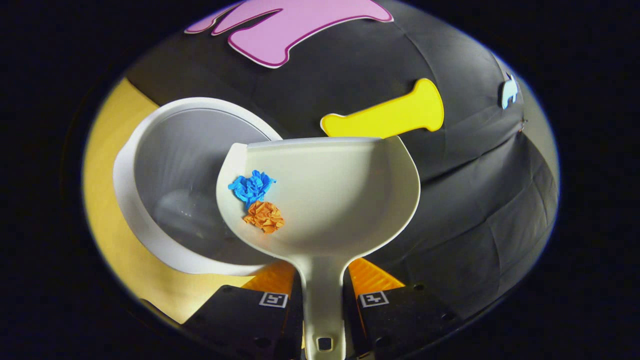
farther target (the point at 363,187, the orange paper ball located at 264,216): The point at 363,187.
estimated depth of the blue paper ball located at 251,185: 5.9 inches.
distance camera to the dustpan located at 330,200: 6.3 inches.
est. distance the dustpan located at 330,200 to the orange paper ball located at 264,216: 2.7 inches.
viewer distance to the point at 279,95: 9.9 inches.
